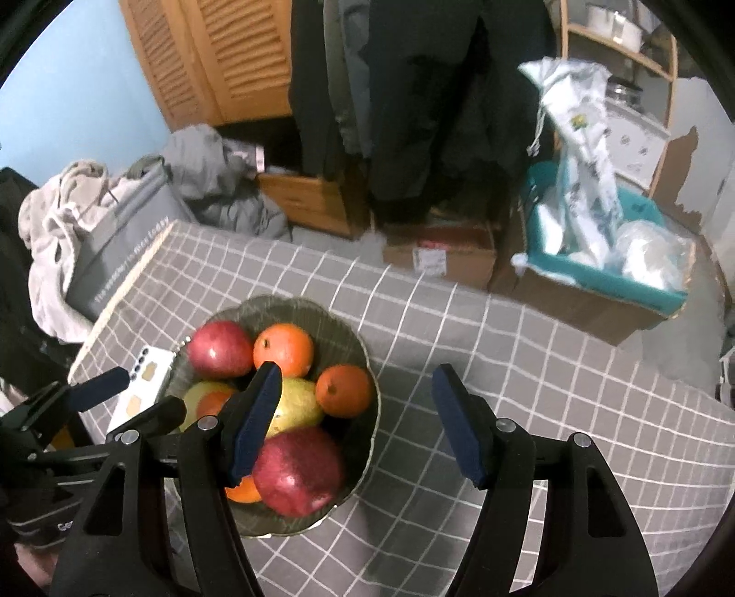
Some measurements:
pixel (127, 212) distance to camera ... 0.392 meters
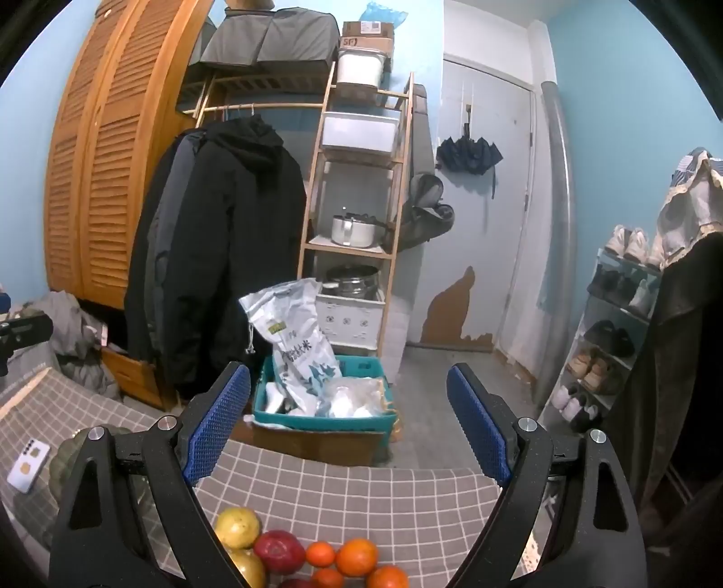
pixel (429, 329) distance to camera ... 1.798 meters
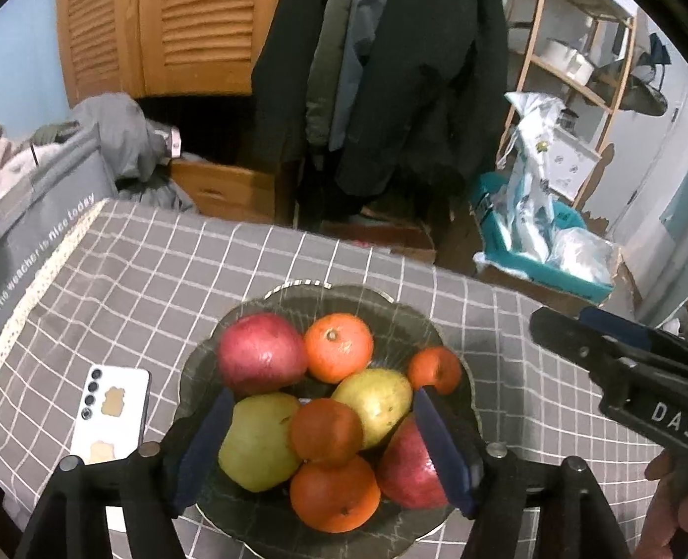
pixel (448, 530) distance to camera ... 0.182 meters
